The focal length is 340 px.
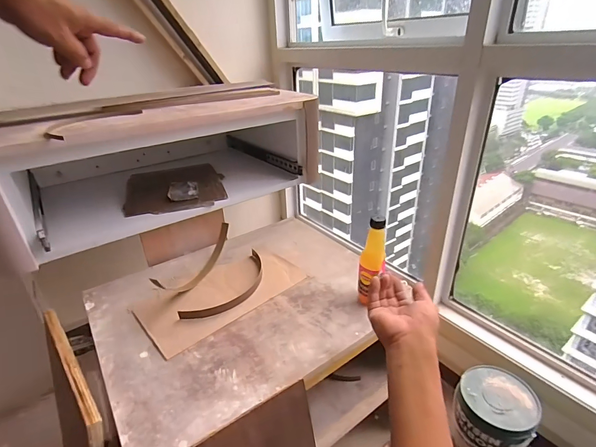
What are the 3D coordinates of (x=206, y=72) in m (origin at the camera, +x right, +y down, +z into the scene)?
(-0.316, -0.519, 1.175)

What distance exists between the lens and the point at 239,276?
826 mm

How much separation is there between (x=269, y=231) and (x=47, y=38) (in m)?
0.722

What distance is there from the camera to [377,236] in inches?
26.05

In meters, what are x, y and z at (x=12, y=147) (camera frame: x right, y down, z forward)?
(-0.512, -0.135, 0.610)

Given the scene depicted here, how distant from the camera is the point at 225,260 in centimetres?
89.4

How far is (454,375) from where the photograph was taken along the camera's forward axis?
3.307 ft

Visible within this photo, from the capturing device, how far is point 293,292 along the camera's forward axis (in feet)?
2.523

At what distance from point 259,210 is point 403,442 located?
4.064 feet

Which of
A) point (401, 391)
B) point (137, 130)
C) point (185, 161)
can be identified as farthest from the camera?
point (185, 161)

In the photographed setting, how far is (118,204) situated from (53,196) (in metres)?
0.206

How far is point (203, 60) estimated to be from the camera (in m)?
1.143

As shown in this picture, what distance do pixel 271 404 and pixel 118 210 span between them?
0.627m

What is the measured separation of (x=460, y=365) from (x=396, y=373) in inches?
28.73

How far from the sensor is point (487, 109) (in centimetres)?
81.1

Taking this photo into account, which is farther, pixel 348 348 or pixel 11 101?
pixel 11 101

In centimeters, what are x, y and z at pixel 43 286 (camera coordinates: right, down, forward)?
(-83.1, 20.7, 111.1)

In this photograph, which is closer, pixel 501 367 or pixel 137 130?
pixel 137 130

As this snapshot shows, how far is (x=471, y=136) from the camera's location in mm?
844

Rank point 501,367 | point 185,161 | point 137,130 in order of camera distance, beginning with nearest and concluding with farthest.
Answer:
1. point 137,130
2. point 501,367
3. point 185,161

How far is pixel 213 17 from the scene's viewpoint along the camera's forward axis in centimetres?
121.2

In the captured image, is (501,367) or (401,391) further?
(501,367)

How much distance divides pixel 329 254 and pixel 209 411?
483mm
